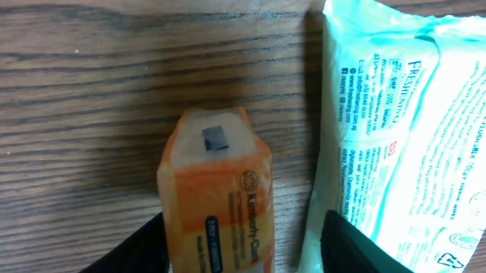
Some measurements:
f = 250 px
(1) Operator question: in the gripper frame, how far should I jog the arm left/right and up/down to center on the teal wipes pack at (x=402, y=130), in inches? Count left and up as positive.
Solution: (-2.2, 1.5)
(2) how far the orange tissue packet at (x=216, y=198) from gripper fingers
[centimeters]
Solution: 4.2
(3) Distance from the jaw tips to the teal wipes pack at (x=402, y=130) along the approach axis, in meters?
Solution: 0.006
